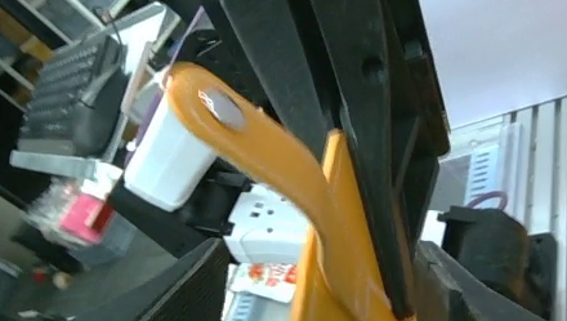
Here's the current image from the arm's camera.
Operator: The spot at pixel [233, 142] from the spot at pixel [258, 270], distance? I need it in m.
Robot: 0.765 m
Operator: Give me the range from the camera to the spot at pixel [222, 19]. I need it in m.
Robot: 0.195 m
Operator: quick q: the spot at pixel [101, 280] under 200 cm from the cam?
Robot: no
